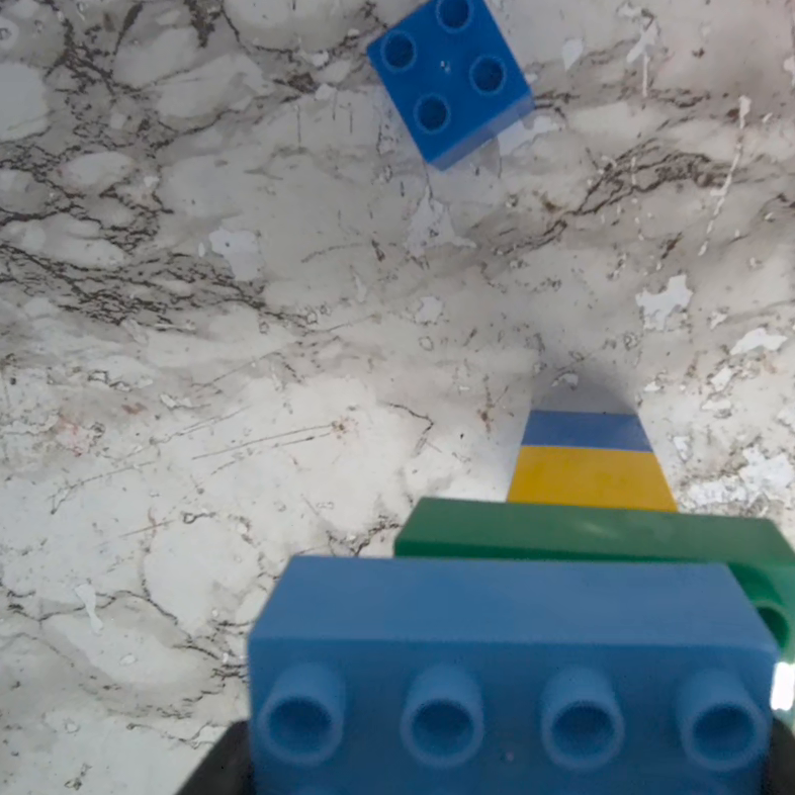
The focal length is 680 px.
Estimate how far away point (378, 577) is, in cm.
9.2
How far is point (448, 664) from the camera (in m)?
0.080
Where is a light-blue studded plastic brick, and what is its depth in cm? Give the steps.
Position in the image: (518, 716)
Opposite edges: (253, 719), (769, 727)
Apparent span = √((769 - 253)² + (727 - 719)²) = 516 px
Real span ≈ 5.8 cm
Distance from the camera = focal length × real span / apparent span = 680 × 5.8 / 516 = 7.6 cm
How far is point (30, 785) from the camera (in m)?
0.240
